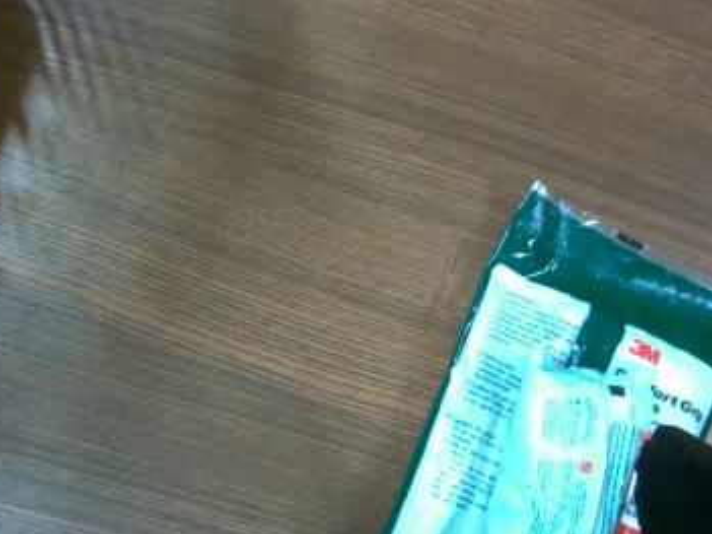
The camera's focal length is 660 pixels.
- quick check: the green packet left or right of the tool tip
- Right, no doubt.
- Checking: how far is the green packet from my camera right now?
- 32.5 centimetres or so.
